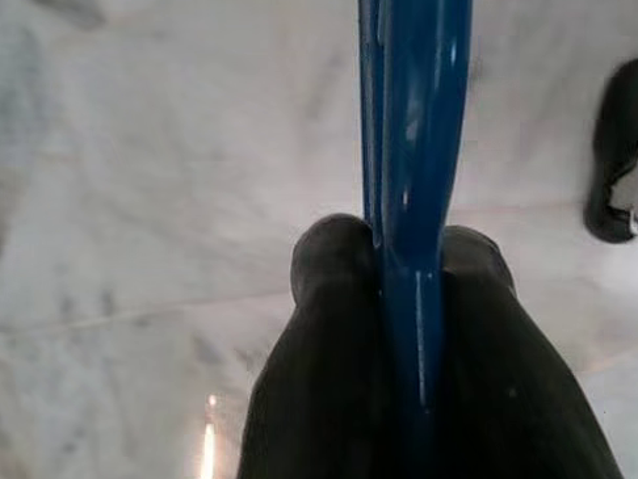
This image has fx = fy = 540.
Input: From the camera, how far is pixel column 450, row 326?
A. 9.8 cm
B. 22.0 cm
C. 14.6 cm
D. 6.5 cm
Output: D
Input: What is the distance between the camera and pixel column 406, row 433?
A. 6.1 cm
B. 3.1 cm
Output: A
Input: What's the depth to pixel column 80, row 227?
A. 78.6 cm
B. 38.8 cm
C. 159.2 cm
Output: A
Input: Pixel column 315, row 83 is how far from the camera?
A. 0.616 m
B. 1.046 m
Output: A
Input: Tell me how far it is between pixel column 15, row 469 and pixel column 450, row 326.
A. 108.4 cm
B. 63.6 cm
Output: A
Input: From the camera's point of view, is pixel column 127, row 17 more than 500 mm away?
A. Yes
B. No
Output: A
